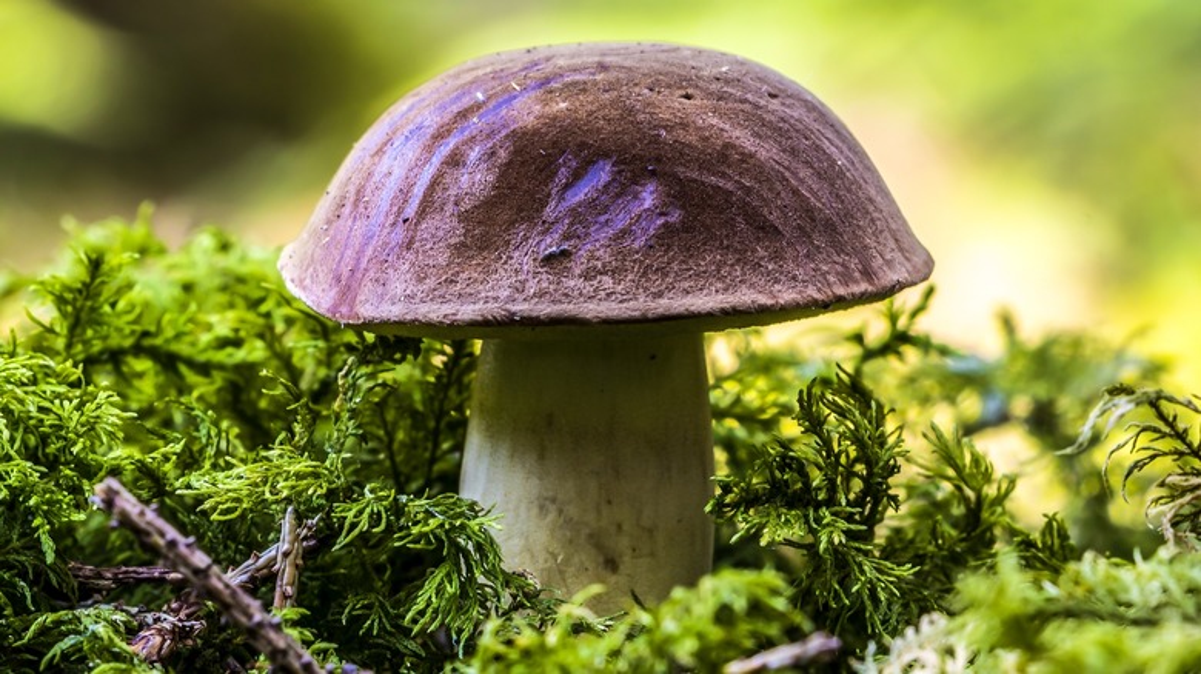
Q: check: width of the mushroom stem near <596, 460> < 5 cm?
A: yes
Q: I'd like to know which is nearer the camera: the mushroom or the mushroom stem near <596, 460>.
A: mushroom
